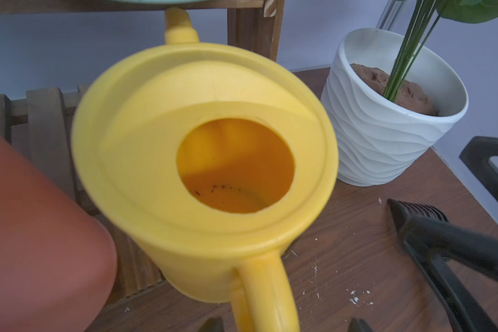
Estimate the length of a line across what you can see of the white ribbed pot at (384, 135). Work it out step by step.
Real span ≈ 17.7 cm
Edge pixels: (334, 58), (422, 153)
Span in pixels = √((422 − 334)² + (153 − 58)²) = 129 px
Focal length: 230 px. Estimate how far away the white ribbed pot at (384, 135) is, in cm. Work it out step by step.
Distance from the camera = focal length × real span / span in pixels = 230 × 17.7 / 129 = 31.6 cm
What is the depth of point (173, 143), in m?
0.088
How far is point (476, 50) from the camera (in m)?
0.485
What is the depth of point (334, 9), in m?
0.500
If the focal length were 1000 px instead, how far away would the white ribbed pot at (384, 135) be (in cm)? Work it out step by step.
Distance from the camera = focal length × real span / span in pixels = 1000 × 17.7 / 129 = 137.2 cm
